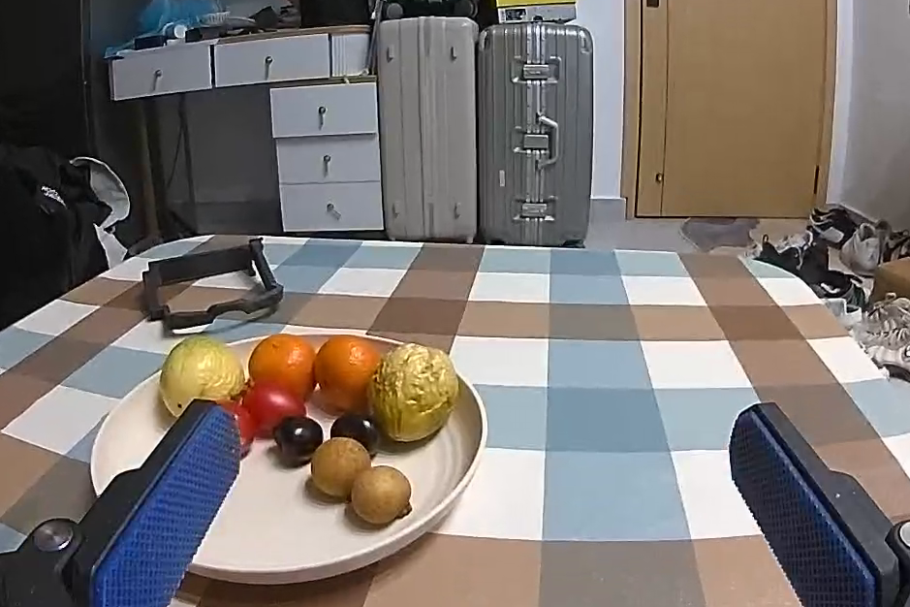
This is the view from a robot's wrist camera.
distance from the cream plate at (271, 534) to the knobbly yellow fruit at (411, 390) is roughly 10 centimetres
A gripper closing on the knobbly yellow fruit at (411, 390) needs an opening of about 4 centimetres.
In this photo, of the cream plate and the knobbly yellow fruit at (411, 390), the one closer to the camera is the cream plate.
